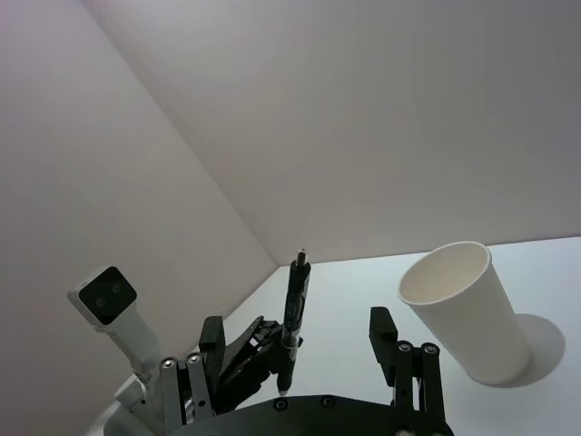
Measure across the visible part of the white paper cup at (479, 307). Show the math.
Actual span ≈ 7.2 cm
Opposite edges: (441, 342), (502, 288)
Span in pixels = √((502 − 441)² + (342 − 288)²) = 81 px
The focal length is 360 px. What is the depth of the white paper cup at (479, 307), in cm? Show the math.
Depth = focal length × actual span ÷ span in pixels = 360 × 7.2 ÷ 81 = 32.0 cm
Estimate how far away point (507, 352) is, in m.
0.314
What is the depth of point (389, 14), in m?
0.404
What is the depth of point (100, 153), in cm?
81.1
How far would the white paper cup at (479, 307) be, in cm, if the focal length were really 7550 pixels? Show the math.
Depth = focal length × actual span ÷ span in pixels = 7550 × 7.2 ÷ 81 = 671.1 cm
